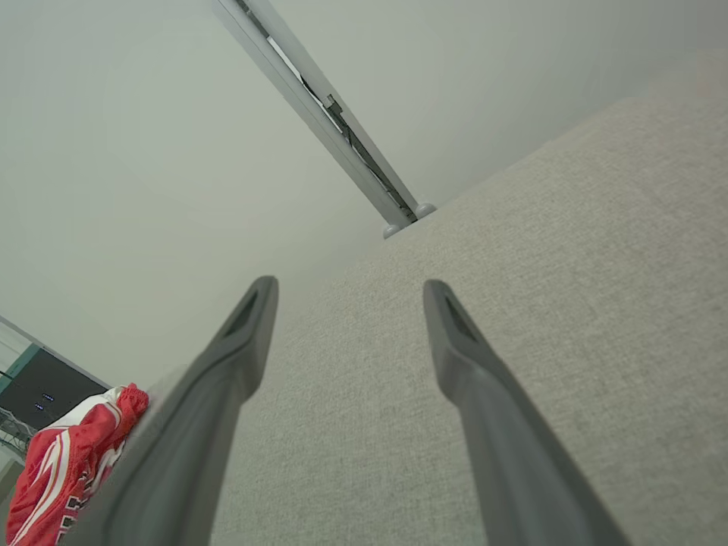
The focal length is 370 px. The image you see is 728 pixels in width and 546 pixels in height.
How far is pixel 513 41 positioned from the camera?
0.554 metres

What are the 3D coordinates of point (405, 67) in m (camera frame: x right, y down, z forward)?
(0.066, -0.326, 0.586)

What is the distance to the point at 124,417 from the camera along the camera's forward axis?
50.2 centimetres

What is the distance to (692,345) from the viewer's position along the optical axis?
0.514 feet

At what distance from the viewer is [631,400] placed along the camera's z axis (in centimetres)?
15.7

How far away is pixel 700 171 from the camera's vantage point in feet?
0.710

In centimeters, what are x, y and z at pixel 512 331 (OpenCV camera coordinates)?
(8.7, 3.4, 21.9)

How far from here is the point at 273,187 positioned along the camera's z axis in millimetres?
713

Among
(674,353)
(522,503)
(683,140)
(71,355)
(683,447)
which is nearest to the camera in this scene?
(522,503)

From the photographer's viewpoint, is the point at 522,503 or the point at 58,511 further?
the point at 58,511

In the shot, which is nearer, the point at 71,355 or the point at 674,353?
the point at 674,353

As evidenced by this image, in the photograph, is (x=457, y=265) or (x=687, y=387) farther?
(x=457, y=265)

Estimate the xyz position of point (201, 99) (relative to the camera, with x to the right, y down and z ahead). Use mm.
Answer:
(-280, -299, 627)

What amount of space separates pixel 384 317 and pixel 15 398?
2.309 m

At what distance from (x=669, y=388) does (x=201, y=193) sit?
2.490 ft

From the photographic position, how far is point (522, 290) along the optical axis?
0.237m

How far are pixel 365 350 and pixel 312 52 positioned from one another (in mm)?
510

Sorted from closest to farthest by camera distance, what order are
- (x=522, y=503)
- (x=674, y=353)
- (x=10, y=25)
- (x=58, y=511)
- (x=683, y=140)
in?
(x=522, y=503), (x=674, y=353), (x=683, y=140), (x=58, y=511), (x=10, y=25)

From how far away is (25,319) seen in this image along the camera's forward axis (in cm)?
98.4

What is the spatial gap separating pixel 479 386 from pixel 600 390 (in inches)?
5.06

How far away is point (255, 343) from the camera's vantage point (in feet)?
0.273

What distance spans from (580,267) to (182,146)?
0.691m

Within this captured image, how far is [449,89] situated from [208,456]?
2.132ft
